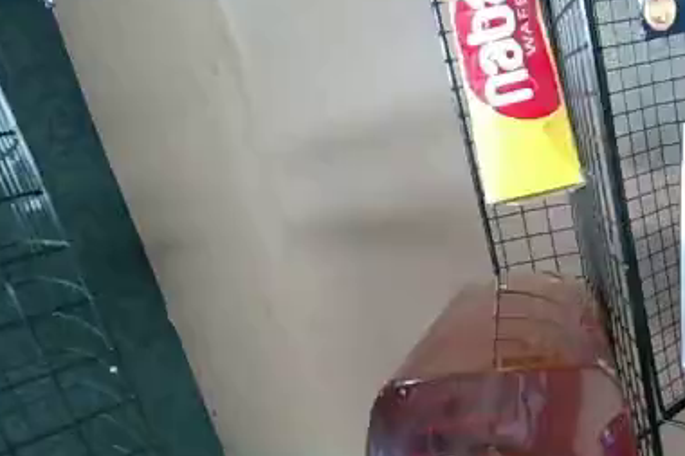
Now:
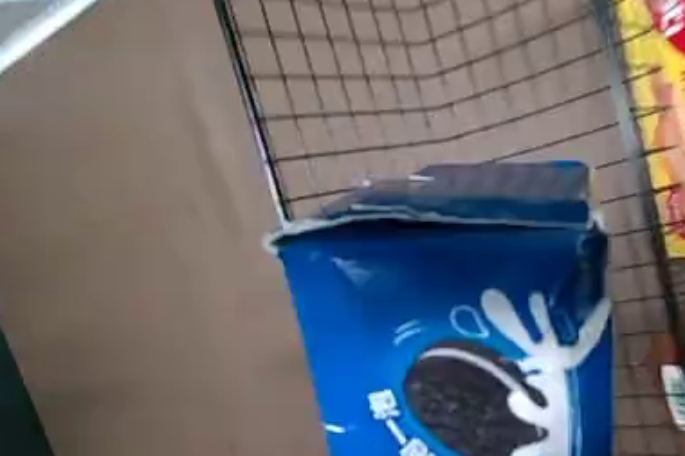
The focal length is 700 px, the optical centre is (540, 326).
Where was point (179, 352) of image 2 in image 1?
[224, 211]
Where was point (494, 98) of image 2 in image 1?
out of view
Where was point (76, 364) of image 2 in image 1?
[162, 212]
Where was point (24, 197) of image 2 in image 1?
[106, 45]
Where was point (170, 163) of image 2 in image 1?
[193, 15]
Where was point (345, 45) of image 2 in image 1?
out of view
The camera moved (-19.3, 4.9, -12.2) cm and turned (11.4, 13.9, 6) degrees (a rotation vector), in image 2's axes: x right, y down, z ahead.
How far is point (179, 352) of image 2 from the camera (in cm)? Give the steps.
Match in image 1: (224, 211)
Lens distortion: small
With the camera's turn undone = (224, 211) rotated by (-11.4, -13.9, -6) degrees = (-11, 393)
Shift in x = -11 − 179 = -190 px
Pixels from centre = -11 − 540 = -551 px
Depth = (focal length × move right − pixels from centre × move ahead) / shift = (700 × (-19.3) − (-551) × (-12.2)) / (-190) = (-13510 − 6722.2) / (-190) = -20232.2 / (-190) = 106.5 cm
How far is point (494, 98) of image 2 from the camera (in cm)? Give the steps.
Match in image 1: out of view, so can't triangulate
Depth ≈ 67.1 cm
